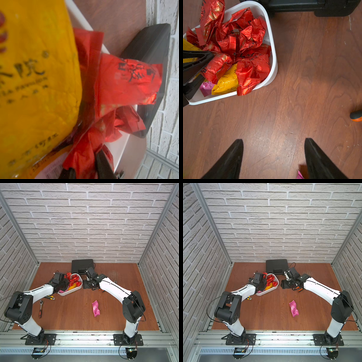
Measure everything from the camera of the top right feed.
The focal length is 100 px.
**Question:** Now determine: the crumpled red packet @ column 216, row 66 or the pink packet @ column 205, row 88, which is farther from the camera?
A: the pink packet B: the crumpled red packet
**Answer:** A

**Question:** What's the 3D distance the crumpled red packet @ column 216, row 66 to the tea bags @ column 244, row 46?
A: 0.025 meters B: 0.064 meters C: 0.040 meters D: 0.015 meters
**Answer:** B

**Question:** The tea bags @ column 244, row 46 or the storage box @ column 274, row 61: which one is nearer the camera?
A: the storage box B: the tea bags
**Answer:** A

**Question:** Need to know how long the crumpled red packet @ column 216, row 66 is before moving on.
A: 0.032 meters B: 0.112 meters C: 0.060 meters D: 0.017 meters
**Answer:** C

